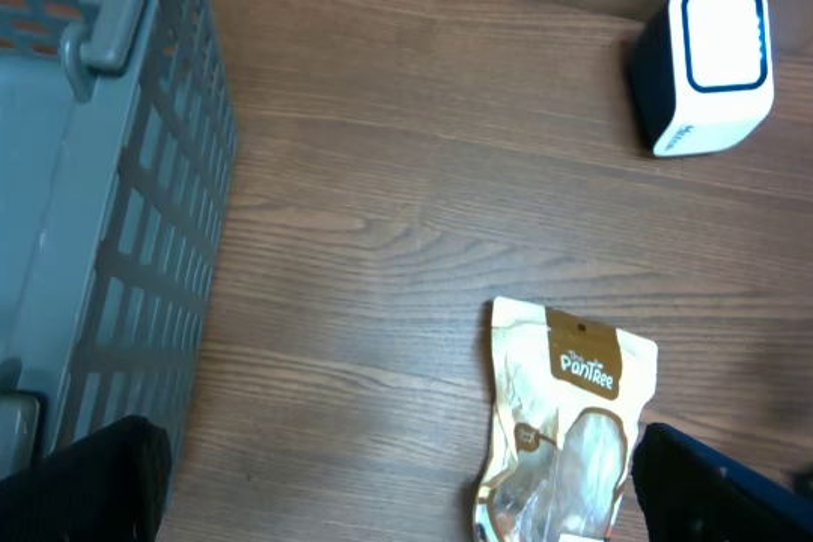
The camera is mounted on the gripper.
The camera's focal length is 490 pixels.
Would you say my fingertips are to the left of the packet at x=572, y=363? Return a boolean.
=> true
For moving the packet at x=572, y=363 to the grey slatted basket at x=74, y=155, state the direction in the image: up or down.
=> up
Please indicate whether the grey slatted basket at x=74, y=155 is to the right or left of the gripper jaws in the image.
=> left
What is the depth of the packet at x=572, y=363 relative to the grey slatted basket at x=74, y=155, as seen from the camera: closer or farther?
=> farther
